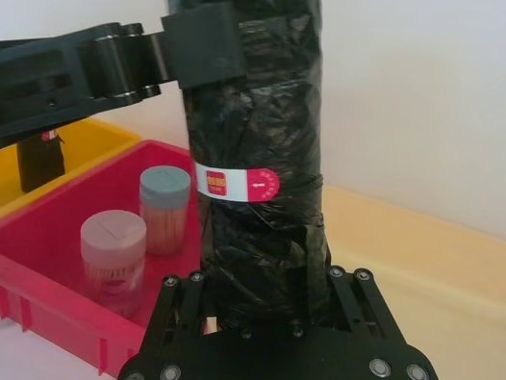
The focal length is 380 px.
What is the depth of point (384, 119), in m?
0.42
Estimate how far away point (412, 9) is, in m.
0.37
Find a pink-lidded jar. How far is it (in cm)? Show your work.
Pixel: (113, 233)
Endpoints: (85, 264), (143, 264)
Apparent span = 143 − 85 = 58 px
Real span ≈ 4.3 cm
Depth = focal length × real span / apparent span = 380 × 4.3 / 58 = 28.2 cm
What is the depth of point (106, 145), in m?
0.49
